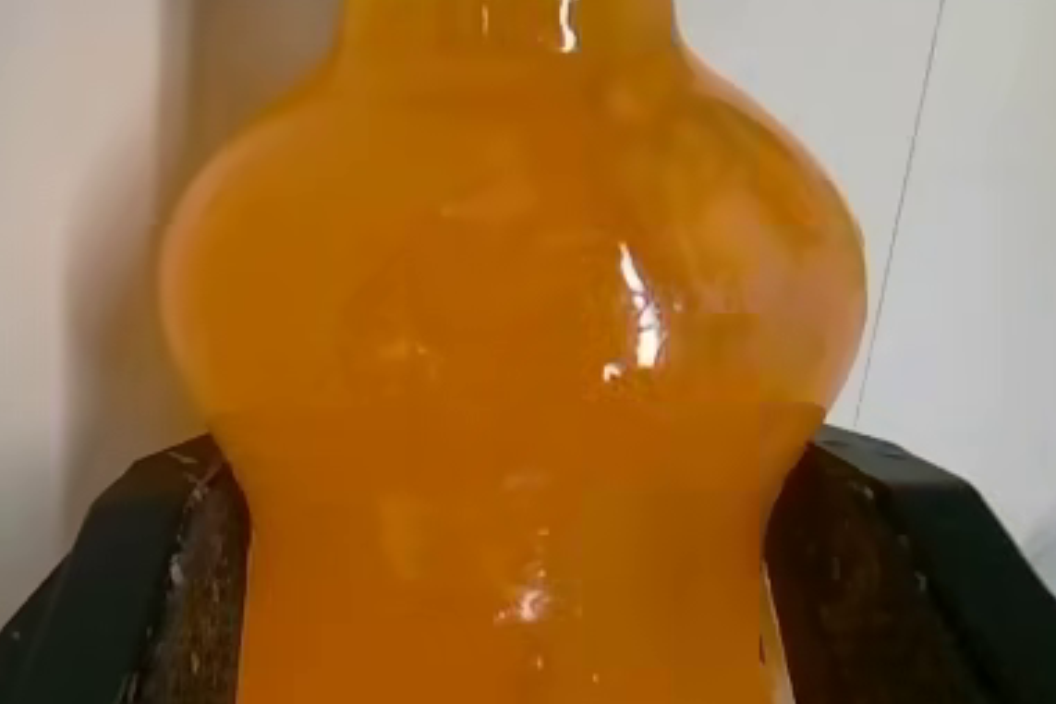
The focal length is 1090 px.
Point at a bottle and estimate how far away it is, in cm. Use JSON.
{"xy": [516, 525], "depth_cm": 8.2}
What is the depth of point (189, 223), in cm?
9.0
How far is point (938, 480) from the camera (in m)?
0.080
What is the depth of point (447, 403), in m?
0.078
